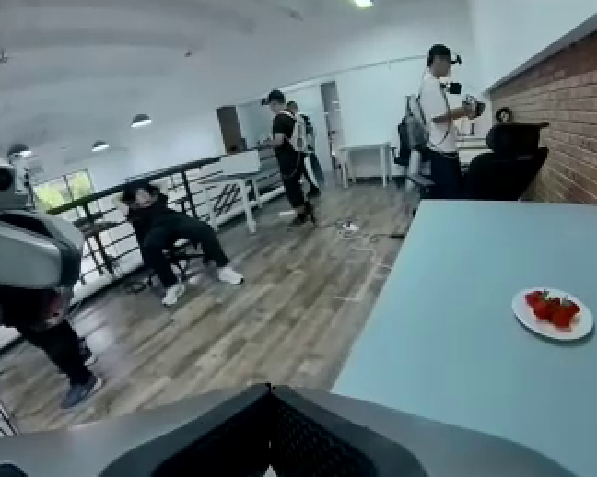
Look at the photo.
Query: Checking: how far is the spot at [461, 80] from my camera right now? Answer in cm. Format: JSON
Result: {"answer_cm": 378.7}
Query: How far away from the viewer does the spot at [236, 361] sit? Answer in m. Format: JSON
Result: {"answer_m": 1.436}
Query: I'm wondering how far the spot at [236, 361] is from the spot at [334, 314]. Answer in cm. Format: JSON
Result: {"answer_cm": 68.0}
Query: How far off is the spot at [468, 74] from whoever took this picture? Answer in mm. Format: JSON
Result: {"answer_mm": 3698}
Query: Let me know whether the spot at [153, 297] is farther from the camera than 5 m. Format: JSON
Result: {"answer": false}
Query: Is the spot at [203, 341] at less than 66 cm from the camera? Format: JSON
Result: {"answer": false}
